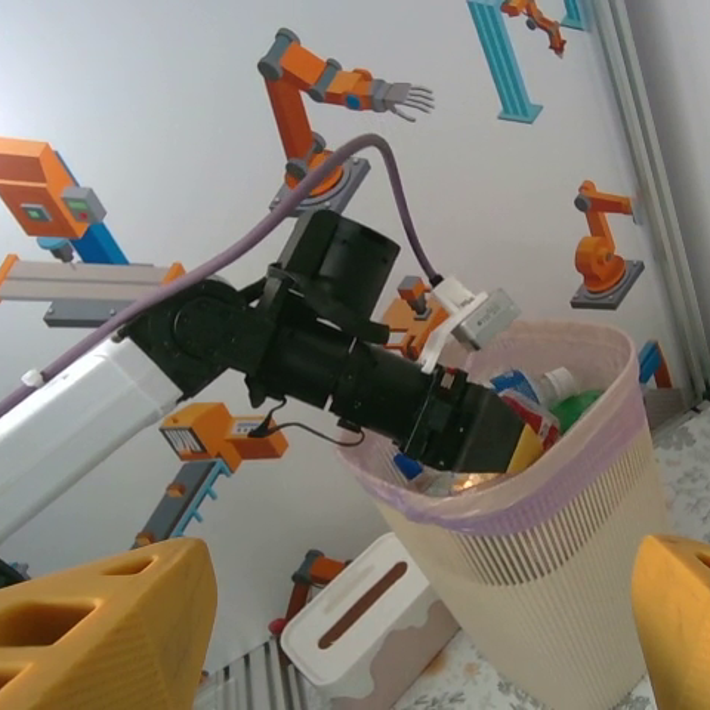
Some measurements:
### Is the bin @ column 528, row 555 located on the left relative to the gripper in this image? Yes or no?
no

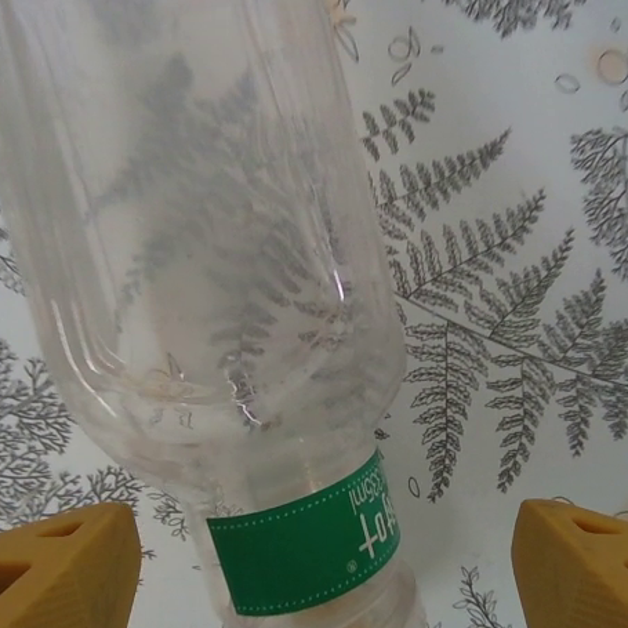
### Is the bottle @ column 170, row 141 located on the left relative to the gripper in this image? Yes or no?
yes

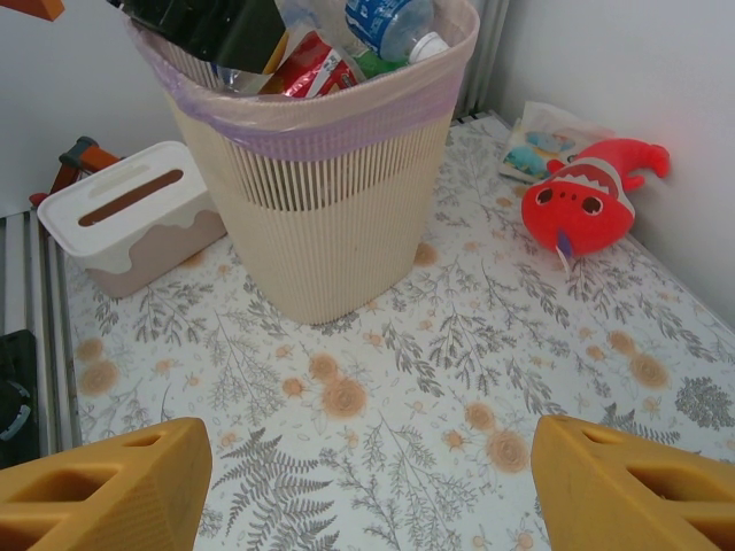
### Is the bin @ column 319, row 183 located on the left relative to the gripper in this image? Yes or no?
yes

